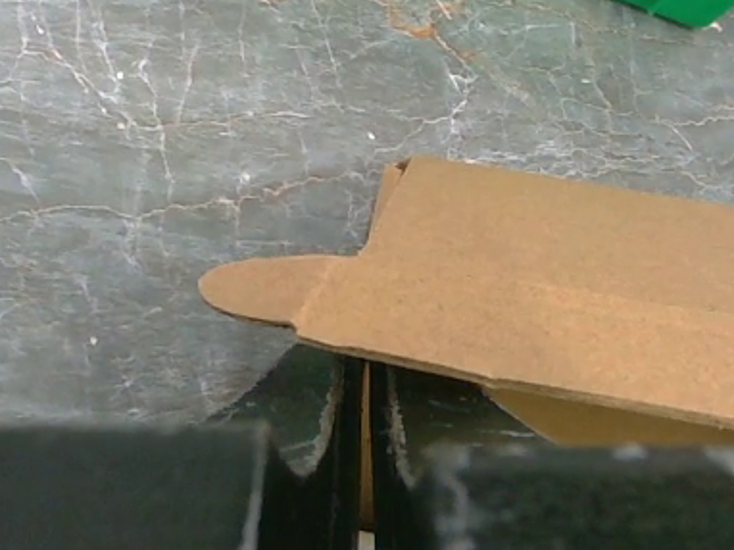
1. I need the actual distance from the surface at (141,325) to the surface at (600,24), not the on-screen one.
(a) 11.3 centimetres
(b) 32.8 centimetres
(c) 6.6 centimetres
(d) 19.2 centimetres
d
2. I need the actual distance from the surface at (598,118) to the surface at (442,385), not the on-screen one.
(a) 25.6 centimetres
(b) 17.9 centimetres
b
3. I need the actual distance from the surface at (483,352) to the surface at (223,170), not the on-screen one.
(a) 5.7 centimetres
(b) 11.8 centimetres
b
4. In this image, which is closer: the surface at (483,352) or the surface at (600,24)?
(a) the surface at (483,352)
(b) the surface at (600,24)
a
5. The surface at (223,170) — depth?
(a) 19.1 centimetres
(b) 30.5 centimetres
a
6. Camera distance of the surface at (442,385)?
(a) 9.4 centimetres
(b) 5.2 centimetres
a
